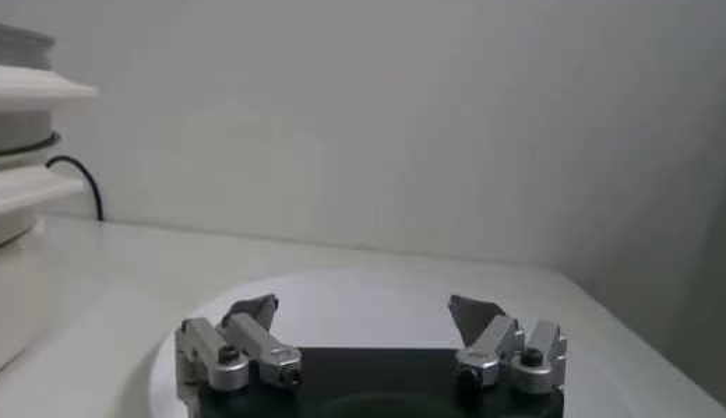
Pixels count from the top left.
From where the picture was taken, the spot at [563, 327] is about 0.467m away.
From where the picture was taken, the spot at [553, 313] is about 0.499m away.
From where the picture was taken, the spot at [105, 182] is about 0.591m away.
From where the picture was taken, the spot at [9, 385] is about 0.281m away.
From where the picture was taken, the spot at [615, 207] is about 0.631m away.
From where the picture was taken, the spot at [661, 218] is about 0.638m away.
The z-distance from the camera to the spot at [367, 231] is 0.623m.
